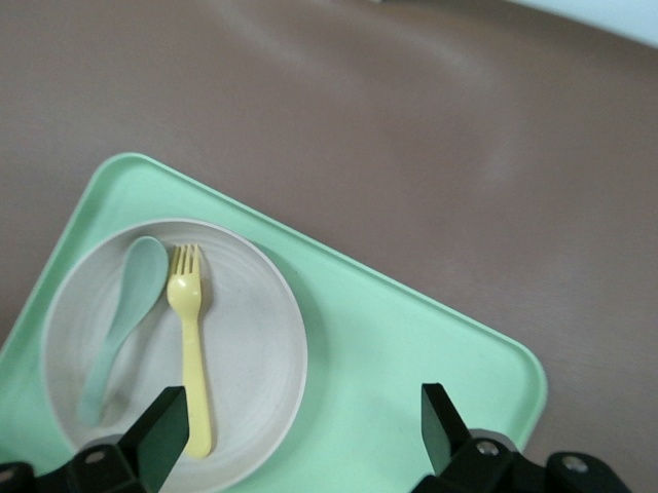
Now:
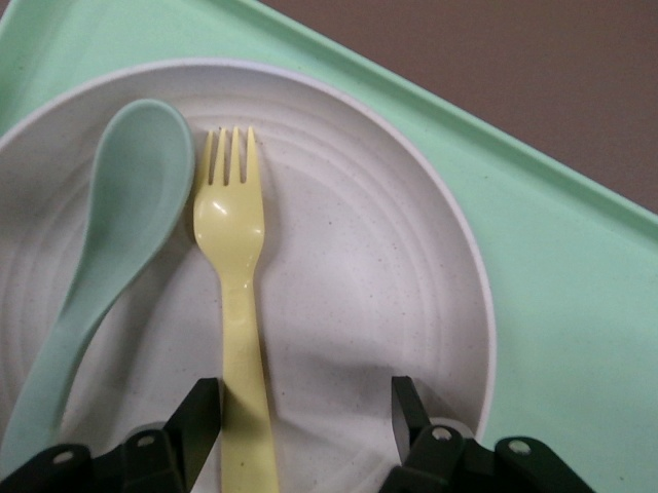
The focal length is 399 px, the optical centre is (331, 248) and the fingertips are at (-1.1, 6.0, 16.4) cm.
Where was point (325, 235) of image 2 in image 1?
[236, 297]
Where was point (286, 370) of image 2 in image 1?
[216, 368]
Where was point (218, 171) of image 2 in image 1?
[179, 267]
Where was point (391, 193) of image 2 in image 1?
[267, 276]
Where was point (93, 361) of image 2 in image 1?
[120, 363]
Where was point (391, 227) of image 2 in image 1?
[267, 293]
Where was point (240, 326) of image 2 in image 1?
[190, 344]
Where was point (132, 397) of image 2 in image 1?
[139, 383]
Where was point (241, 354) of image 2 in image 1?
[191, 359]
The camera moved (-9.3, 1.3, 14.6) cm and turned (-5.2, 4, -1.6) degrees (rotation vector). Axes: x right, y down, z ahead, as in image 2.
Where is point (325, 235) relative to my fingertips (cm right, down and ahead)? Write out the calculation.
Match in image 1: (236, 297)
Lens distortion: small
With the camera's turn undone = (236, 297) rotated by (5.2, -4, 1.6) degrees = (206, 258)
Shift in x = 206 - 325 = -119 px
Pixels from centre = 206 - 331 = -125 px
Depth = (focal length * move right - pixels from centre * move ahead) / shift = (399 * (-9.3) - (-125) * 14.6) / (-119) = (-3710.7 - (-1825)) / (-119) = -1885.7 / (-119) = 15.8 cm
Right of the camera = (x - centre x) * depth / focal length = (325 - 331) * 15.8 / 399 = -0.2 cm
Down from the camera = (y - centre y) * depth / focal length = (235 - 248) * 15.8 / 399 = -0.5 cm
Offset = (right, down, depth) - fingertips = (-0.2, -0.5, 15.8) - (-1.1, 6.0, 16.4) = (0.9, -6.5, -0.6) cm
Between the fingers? no
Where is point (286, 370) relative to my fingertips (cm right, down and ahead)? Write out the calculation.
Match in image 1: (216, 368)
Lens distortion: small
With the camera's turn undone = (216, 368) rotated by (5.2, -4, 1.6) degrees = (185, 328)
Shift in x = 185 - 286 = -101 px
Pixels from centre = 185 - 331 = -146 px
Depth = (focal length * move right - pixels from centre * move ahead) / shift = (399 * (-9.3) - (-146) * 14.6) / (-101) = (-3710.7 - (-2131.6)) / (-101) = -1579.1 / (-101) = 15.6 cm
Right of the camera = (x - centre x) * depth / focal length = (286 - 331) * 15.6 / 399 = -1.8 cm
Down from the camera = (y - centre y) * depth / focal length = (370 - 248) * 15.6 / 399 = 4.8 cm
Offset = (right, down, depth) - fingertips = (-1.8, 4.8, 15.6) - (-1.1, 6.0, 16.4) = (-0.7, -1.2, -0.8) cm
Between the fingers? maybe
